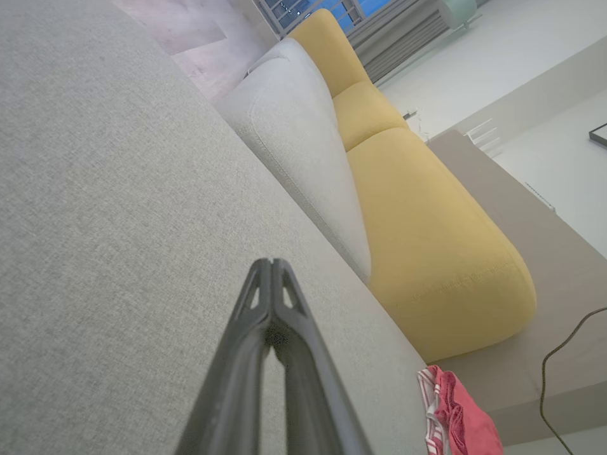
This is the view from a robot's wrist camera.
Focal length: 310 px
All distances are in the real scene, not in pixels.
Measure the straight-line distance from the point at (374, 79) to the point at (92, 257). A rough figure will do. ~3.50 m
Compute the depth of the point at (471, 122) in camera coordinates. A rough figure will do. ~1.81 m
Which is closer to where the photo was taken from, the point at (303, 266) or the point at (306, 96)? The point at (303, 266)
Estimate the camera's range to the point at (92, 257). A rough figure will do. ~0.16 m
Tell me: the point at (452, 427) or the point at (374, 79), which is nearer the camera? The point at (452, 427)
